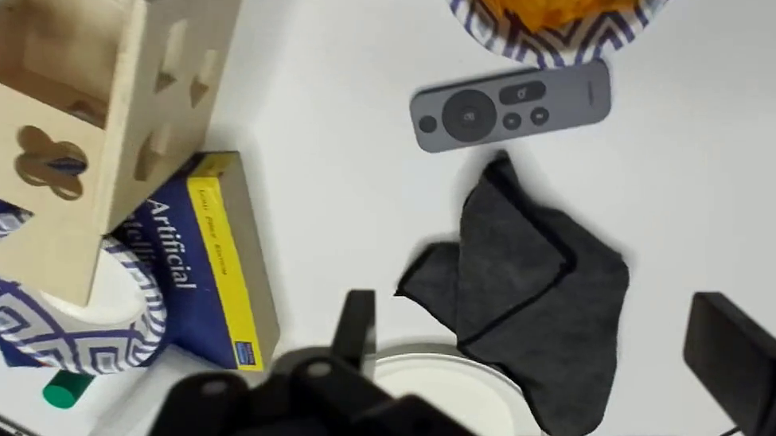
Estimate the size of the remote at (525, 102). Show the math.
Real span ≈ 14.2 cm
Opposite edges: (412, 124), (611, 86)
Span in the image = √((611 - 412)² + (124 - 86)²) = 203 px
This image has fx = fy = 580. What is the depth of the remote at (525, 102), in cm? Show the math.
Distance = focal length × real span / span in the image = 580 × 14.2 / 203 = 40.6 cm
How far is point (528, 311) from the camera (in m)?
0.466
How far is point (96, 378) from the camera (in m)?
0.586
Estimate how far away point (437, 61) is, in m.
0.410
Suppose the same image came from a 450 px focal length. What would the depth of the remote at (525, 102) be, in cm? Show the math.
Distance = focal length × real span / span in the image = 450 × 14.2 / 203 = 31.5 cm
